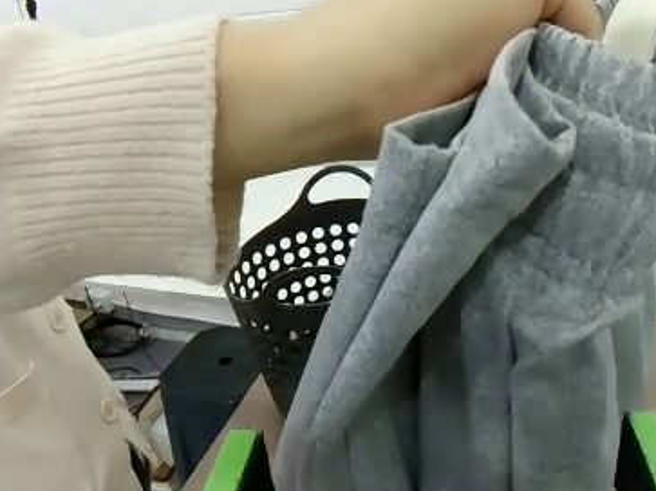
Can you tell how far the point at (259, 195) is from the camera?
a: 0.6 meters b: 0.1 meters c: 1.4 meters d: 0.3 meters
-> c
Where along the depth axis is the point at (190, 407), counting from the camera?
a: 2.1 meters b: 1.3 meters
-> b
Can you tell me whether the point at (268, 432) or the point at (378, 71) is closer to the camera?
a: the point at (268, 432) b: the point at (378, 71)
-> b
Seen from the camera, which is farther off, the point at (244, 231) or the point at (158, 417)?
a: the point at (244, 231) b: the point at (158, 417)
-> b
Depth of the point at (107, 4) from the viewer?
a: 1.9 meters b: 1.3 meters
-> a
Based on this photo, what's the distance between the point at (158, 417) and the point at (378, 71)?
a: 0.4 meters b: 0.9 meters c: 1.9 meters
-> c
